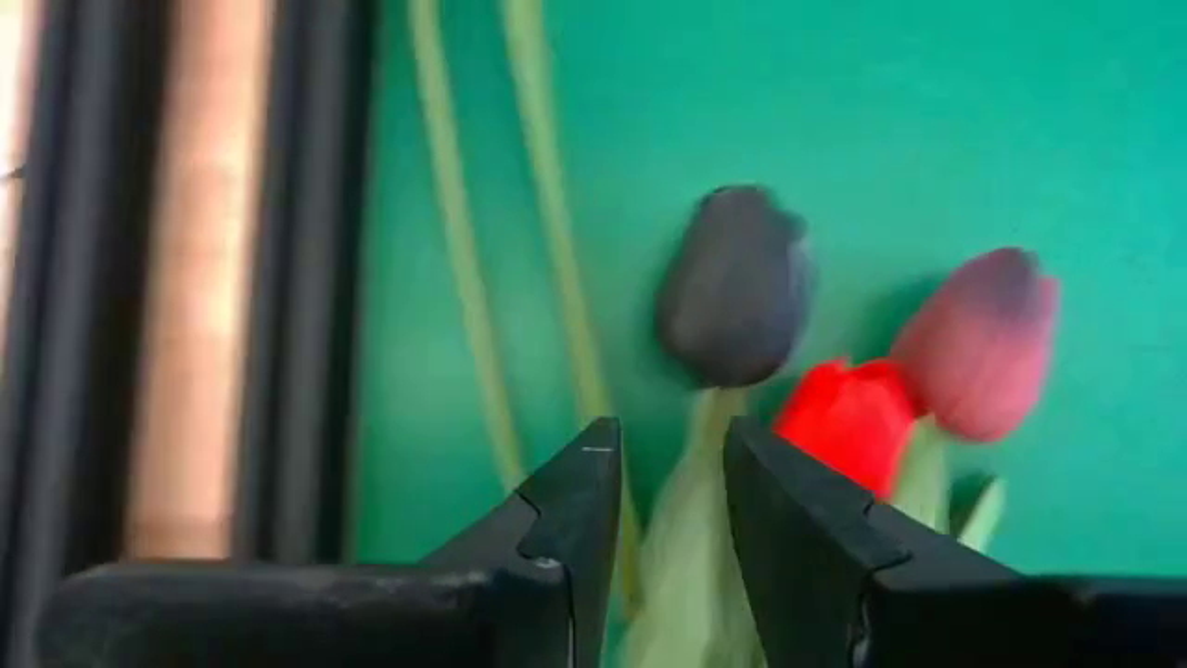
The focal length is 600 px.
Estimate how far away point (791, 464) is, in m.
0.08
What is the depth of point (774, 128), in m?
0.17
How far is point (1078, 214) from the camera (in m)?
0.16
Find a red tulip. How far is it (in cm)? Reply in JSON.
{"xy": [846, 418], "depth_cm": 13.0}
